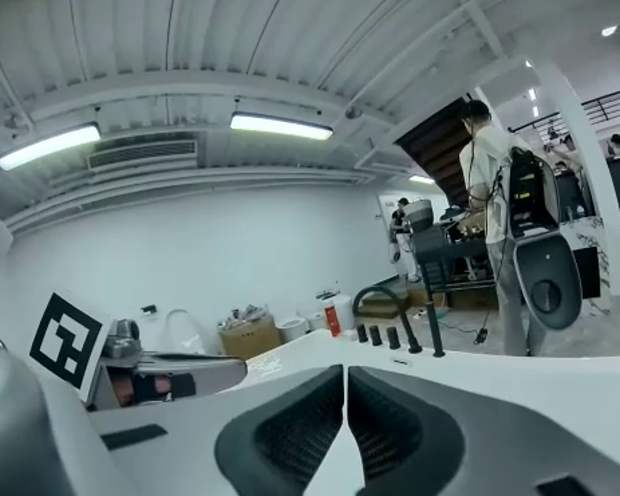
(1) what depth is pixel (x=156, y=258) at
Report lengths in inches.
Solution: about 110.8 in
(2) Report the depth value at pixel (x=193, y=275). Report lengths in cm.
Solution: about 300.5 cm
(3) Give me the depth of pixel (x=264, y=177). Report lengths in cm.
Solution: about 344.7 cm
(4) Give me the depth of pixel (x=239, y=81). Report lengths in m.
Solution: about 1.834 m
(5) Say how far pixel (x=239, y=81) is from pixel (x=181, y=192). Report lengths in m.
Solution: about 2.024 m
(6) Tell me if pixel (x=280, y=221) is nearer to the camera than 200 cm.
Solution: no
